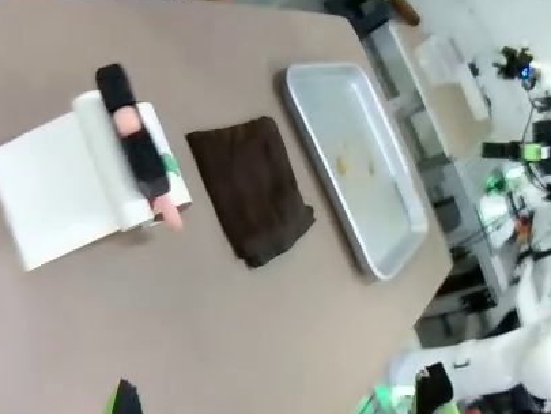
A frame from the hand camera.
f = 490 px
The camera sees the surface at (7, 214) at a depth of 35.6 cm.
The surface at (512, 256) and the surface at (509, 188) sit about 35.0 cm from each other.
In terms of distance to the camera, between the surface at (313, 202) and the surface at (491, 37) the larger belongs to the surface at (491, 37).
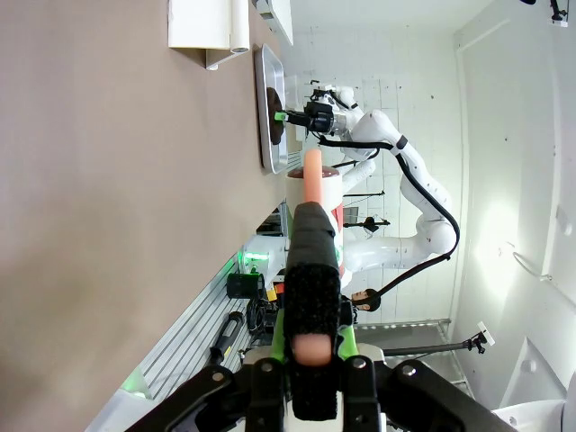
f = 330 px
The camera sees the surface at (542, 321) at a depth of 188.8 cm.
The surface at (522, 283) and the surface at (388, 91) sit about 268.9 cm from each other.
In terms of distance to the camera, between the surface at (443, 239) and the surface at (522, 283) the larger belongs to the surface at (522, 283).
